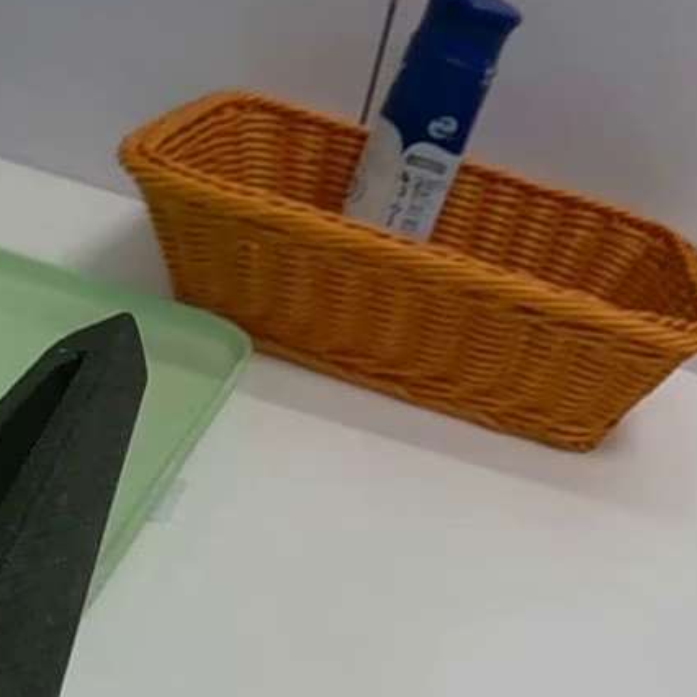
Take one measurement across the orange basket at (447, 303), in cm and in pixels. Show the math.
Actual span ≈ 25.9 cm
Edges: (134, 183), (687, 360)
Span in pixels = √((687 - 134)² + (360 - 183)²) = 581 px
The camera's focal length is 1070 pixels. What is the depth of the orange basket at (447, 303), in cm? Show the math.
Distance = focal length × actual span / span in pixels = 1070 × 25.9 / 581 = 47.7 cm
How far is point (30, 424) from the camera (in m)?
0.104
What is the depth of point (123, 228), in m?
0.635
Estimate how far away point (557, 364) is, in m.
0.502
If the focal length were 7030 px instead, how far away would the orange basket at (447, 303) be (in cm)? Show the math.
Distance = focal length × actual span / span in pixels = 7030 × 25.9 / 581 = 313.4 cm
